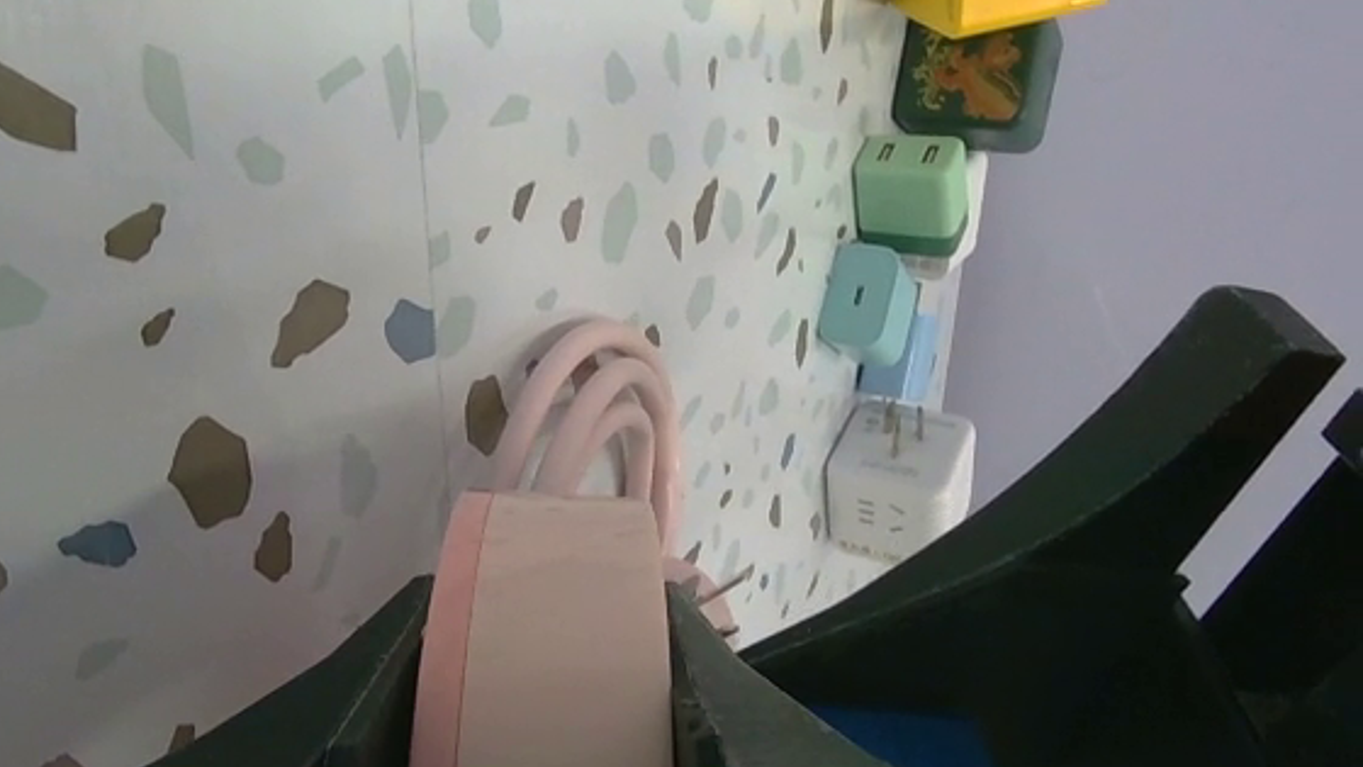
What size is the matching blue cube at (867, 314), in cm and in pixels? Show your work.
Physical size ≈ 4.6 cm
Edges: (857, 357), (885, 245)
Size in pixels = √((885 − 857)² + (357 − 245)²) = 115 px
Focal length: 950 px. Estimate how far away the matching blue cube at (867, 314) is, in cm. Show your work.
Distance = focal length × physical size ÷ size in pixels = 950 × 4.6 ÷ 115 = 38.0 cm
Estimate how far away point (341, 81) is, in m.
0.158
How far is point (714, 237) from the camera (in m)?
0.292
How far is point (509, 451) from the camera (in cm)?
21.7
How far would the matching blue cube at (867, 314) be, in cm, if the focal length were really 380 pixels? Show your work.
Distance = focal length × physical size ÷ size in pixels = 380 × 4.6 ÷ 115 = 15.2 cm
